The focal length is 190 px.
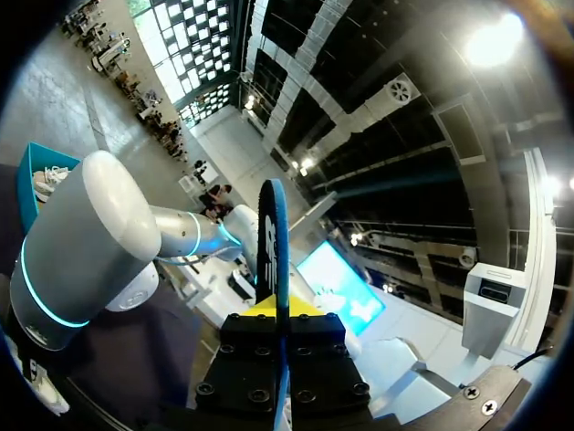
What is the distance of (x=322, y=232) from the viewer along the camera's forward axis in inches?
339.86

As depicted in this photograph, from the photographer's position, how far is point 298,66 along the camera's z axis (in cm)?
452.3

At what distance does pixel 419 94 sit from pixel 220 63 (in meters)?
7.973

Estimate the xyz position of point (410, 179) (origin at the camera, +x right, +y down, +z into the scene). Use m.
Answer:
(3.227, -0.967, 4.271)

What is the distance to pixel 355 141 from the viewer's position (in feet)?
17.833

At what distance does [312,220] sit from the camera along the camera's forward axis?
7.724 metres

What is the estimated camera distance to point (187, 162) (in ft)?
23.393

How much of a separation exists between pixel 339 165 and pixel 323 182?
1.434m

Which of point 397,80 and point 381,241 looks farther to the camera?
point 381,241

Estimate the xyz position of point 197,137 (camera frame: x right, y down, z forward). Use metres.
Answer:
(-4.234, -3.737, 7.962)

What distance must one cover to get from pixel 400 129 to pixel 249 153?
671.0cm

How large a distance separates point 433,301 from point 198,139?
496.55 inches

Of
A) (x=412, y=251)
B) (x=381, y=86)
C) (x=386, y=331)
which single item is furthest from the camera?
(x=412, y=251)

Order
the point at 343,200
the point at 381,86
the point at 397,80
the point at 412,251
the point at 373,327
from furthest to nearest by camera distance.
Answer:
the point at 343,200 > the point at 412,251 > the point at 381,86 > the point at 397,80 > the point at 373,327

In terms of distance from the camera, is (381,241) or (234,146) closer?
(381,241)

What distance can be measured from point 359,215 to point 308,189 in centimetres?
277.0

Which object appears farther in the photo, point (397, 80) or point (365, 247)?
point (365, 247)

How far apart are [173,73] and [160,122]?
2215mm

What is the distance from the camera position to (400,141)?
4154mm

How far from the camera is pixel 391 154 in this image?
183.06 inches

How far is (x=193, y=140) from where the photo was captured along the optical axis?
7.424 meters

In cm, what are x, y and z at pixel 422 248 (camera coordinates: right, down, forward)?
(449.2, 106.5, 516.7)

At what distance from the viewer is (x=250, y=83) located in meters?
7.059
